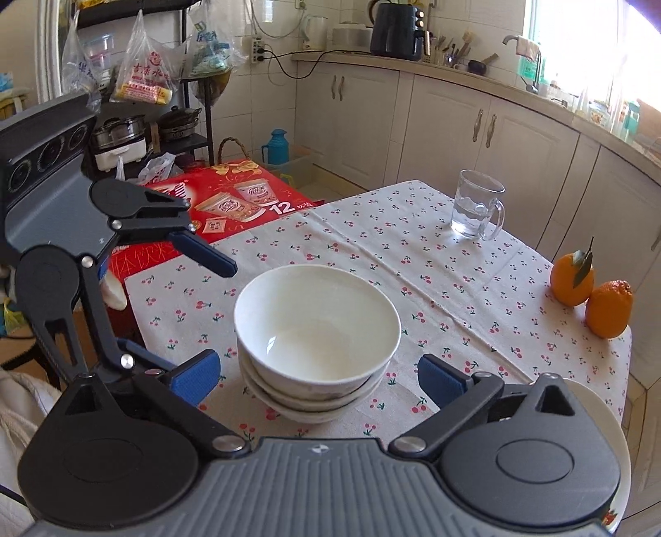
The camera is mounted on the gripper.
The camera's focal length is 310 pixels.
| closer to camera (point 338,28 vs point 498,51) | point 498,51 |
| point 345,158 depth (from camera) | 1.635 metres |
| depth excess of point 193,267 over point 345,458 | 0.315 metres |
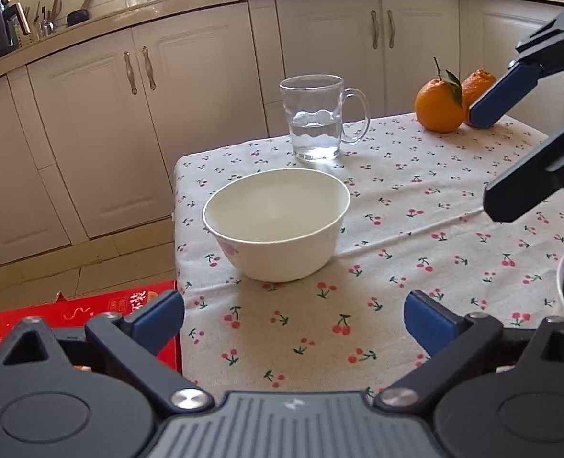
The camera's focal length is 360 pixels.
| closer to camera (point 6,281 vs point 431,372) | point 431,372 |
| point 463,191 depth (from camera) | 0.344 metres |
| depth excess of point 59,125 over point 417,298 | 0.837 metres |
